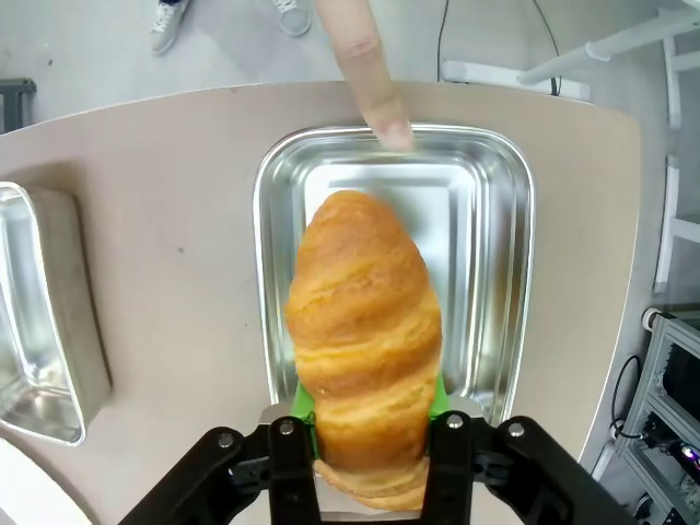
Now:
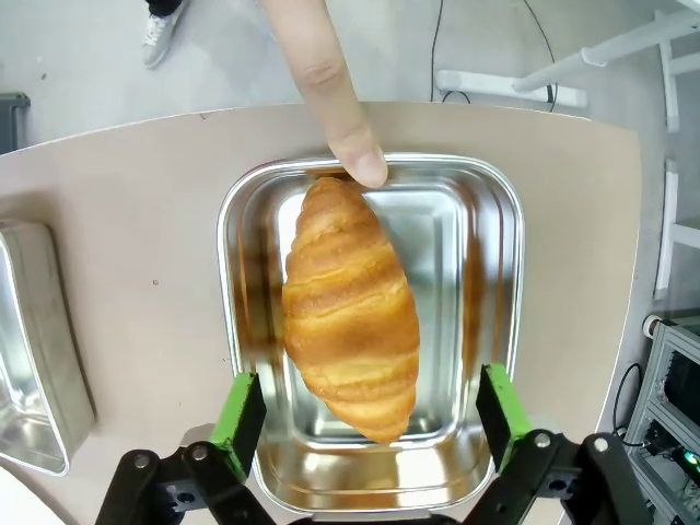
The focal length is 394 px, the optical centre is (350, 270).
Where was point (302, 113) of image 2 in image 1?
[329, 89]
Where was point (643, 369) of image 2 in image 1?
[642, 361]
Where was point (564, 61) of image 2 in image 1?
[569, 55]
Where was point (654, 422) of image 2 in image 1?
[652, 415]
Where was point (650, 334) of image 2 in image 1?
[649, 326]
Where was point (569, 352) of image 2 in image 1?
[574, 324]
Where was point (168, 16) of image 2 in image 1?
[177, 4]
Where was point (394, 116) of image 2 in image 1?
[414, 95]
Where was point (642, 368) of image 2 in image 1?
[641, 360]
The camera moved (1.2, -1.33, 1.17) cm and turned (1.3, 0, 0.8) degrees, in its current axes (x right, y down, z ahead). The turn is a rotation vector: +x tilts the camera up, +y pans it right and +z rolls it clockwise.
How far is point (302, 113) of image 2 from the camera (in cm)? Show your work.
In image 1: (329, 89)
Lens distortion: too large to triangulate
Depth by eye: about 19.5 cm
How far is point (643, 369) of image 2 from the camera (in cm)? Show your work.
In image 1: (642, 361)
Lens distortion: too large to triangulate
Depth by eye: about 119.0 cm
